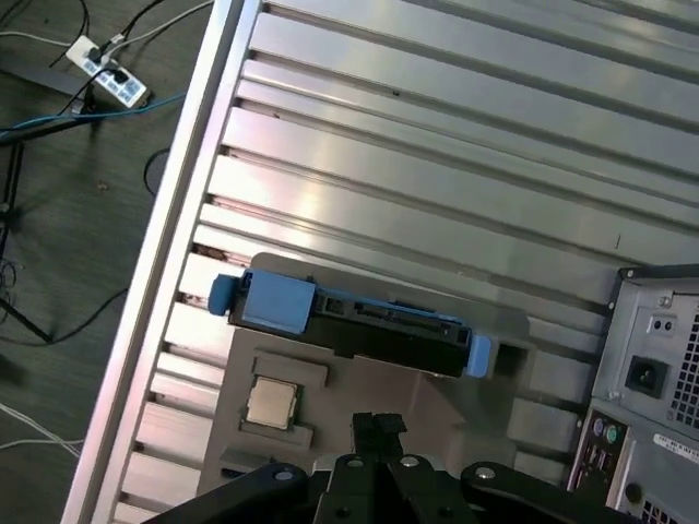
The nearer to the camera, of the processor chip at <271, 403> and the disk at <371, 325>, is the disk.
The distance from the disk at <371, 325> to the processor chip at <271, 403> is 16.7 cm.
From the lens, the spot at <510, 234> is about 34.0 cm away.
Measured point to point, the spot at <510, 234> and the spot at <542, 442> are 16.4 cm apart.
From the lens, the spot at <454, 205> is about 34.0 cm away.
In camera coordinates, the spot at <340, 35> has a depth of 34.5 cm.
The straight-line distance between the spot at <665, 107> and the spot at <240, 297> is 36.9 cm.
